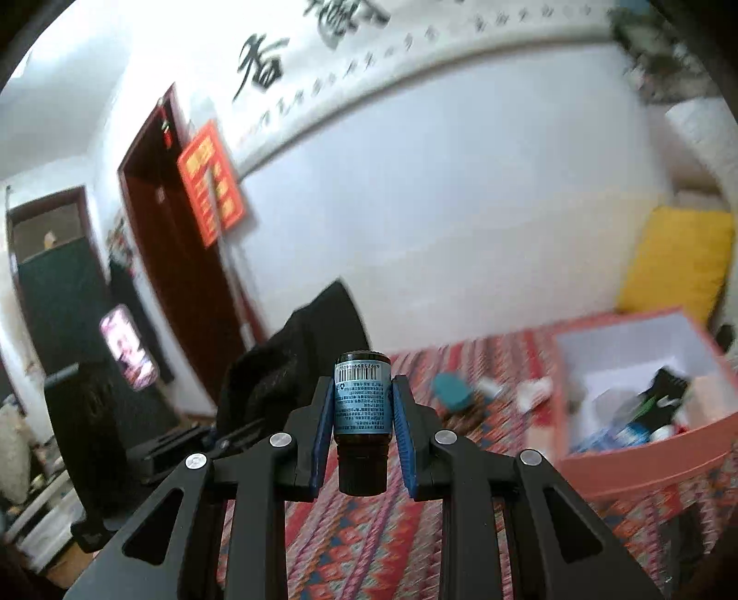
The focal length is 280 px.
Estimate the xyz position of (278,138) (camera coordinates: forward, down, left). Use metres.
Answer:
(0.879, -0.652, 0.317)

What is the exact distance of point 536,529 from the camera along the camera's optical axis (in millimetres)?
41

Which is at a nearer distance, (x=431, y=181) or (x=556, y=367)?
(x=556, y=367)

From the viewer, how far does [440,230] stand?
81.6 cm

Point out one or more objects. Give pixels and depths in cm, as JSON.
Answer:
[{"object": "white cup", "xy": [535, 393], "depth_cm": 48.0}, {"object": "small tube", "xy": [492, 385], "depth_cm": 58.1}, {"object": "blue label", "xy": [362, 400], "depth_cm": 10.6}, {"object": "teal case", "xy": [451, 387], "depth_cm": 61.4}]

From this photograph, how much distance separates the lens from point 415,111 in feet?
2.280

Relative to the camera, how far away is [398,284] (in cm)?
93.1

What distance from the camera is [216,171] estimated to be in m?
1.013

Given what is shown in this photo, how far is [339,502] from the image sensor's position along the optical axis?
18.11 inches

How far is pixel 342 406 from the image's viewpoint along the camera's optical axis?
10.7cm

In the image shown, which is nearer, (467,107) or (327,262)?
(467,107)

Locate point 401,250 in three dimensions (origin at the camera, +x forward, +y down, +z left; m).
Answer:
(0.887, -0.201, -0.120)

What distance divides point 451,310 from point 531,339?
280 millimetres

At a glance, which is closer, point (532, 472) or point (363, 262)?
point (532, 472)

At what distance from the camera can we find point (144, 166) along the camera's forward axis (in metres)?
1.264

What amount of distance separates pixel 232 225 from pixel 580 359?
1.280m

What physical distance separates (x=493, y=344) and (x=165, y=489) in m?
0.859

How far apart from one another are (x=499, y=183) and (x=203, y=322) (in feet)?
5.693
